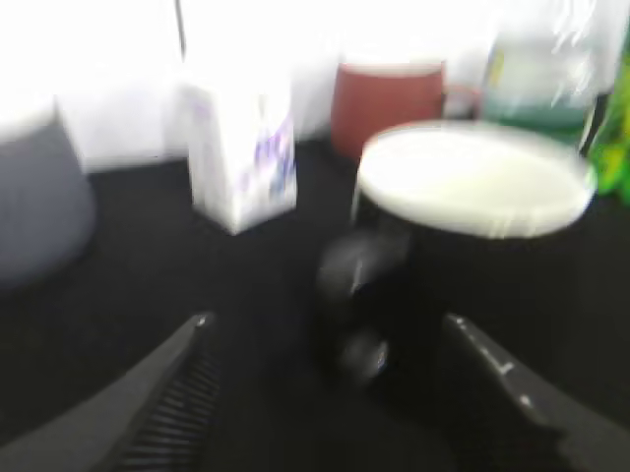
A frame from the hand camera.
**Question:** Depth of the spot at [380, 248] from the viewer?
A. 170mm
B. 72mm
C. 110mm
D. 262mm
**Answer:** A

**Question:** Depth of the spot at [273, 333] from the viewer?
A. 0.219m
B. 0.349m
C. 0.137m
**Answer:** A

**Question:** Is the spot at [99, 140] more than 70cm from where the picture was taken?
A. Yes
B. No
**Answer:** B

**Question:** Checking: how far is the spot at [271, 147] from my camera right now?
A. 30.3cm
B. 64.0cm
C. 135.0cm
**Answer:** A

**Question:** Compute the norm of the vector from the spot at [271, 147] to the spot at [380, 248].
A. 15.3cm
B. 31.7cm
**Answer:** A

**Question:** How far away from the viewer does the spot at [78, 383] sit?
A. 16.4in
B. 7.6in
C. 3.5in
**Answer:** B

